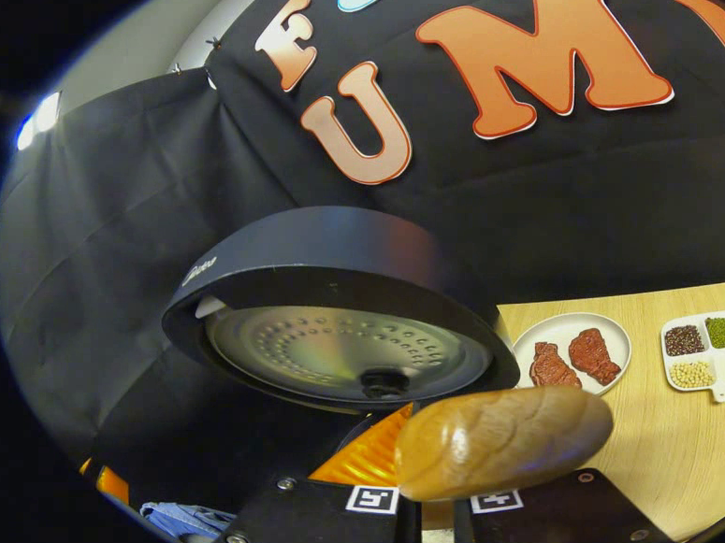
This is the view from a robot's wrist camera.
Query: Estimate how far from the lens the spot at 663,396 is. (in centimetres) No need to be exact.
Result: 20 cm
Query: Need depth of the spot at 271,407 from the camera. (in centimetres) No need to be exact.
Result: 80 cm
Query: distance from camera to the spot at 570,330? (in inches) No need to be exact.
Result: 16 in
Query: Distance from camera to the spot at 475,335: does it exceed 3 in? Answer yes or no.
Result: yes
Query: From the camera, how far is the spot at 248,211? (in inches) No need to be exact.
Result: 38 in
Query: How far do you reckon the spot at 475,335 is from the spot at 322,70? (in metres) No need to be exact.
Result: 0.72 m
